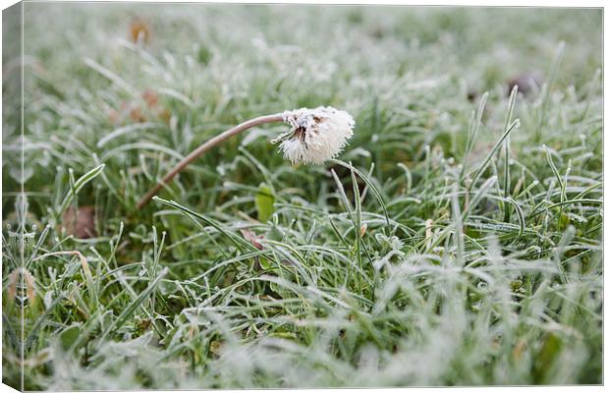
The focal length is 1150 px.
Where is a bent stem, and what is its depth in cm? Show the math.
Pixel: (205, 148)
Edges: (138, 202), (280, 113)
Span in the image = sqrt((280 - 138)^2 + (202 - 113)^2) = 168 px
True span ≈ 7.2 cm
Depth = focal length * true span / span in the image = 1150 * 7.2 / 168 = 49.3 cm
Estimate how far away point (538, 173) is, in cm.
53.7
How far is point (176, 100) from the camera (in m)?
0.601
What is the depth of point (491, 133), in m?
0.580
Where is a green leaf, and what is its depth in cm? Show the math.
Pixel: (264, 202)
Edges: (263, 183), (264, 221)
Span in the image = sqrt((264 - 263)^2 + (221 - 183)^2) = 38 px
True span ≈ 1.7 cm
Depth = focal length * true span / span in the image = 1150 * 1.7 / 38 = 51.4 cm
